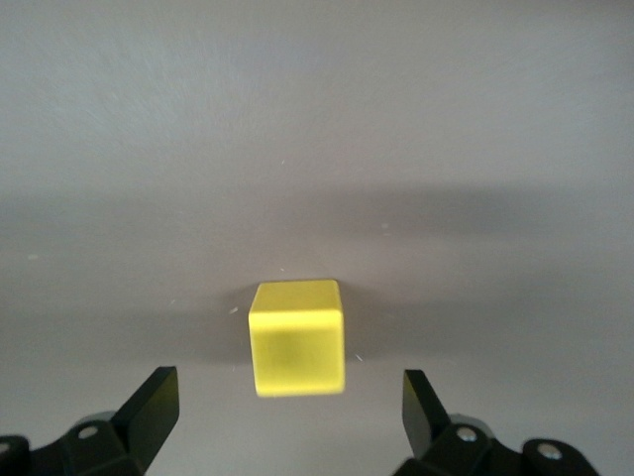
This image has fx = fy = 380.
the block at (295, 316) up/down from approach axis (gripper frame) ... up: 0.015 m
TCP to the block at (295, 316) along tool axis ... 0.040 m
